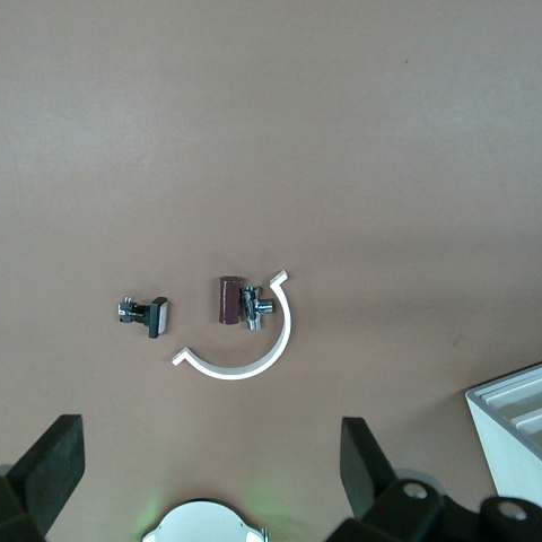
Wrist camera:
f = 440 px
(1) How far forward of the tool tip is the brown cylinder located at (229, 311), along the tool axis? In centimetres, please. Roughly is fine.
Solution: 42
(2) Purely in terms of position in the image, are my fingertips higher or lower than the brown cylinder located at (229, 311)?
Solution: Lower.
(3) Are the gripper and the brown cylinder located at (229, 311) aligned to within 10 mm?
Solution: Nope.
